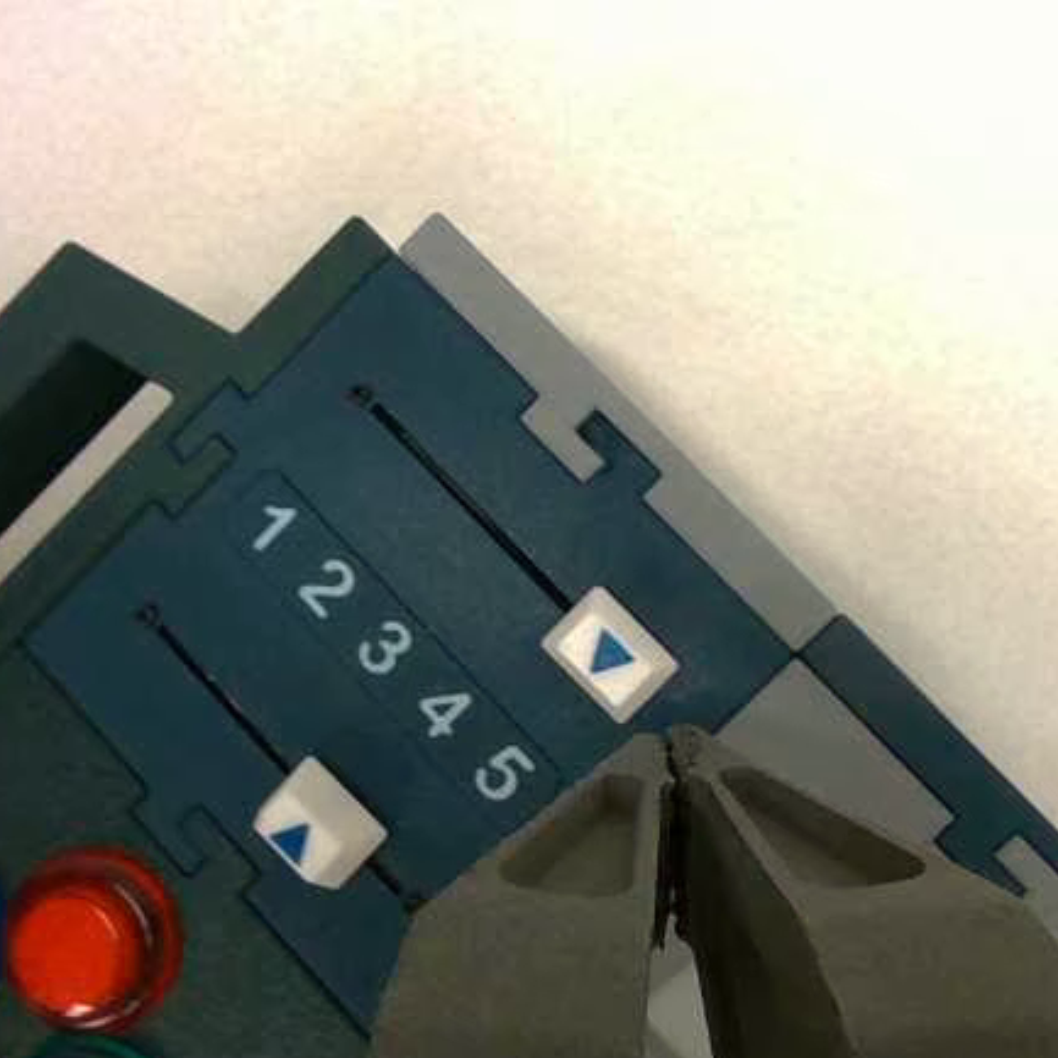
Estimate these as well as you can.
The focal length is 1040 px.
What would you say the width of the twin white slider at pixel column 316, row 829 is?
=> 1.9 cm
depth from camera for the top slider at pixel column 607, row 651
=> 16.9 cm
please estimate depth for the twin white slider at pixel column 316, row 829
=> 16.7 cm
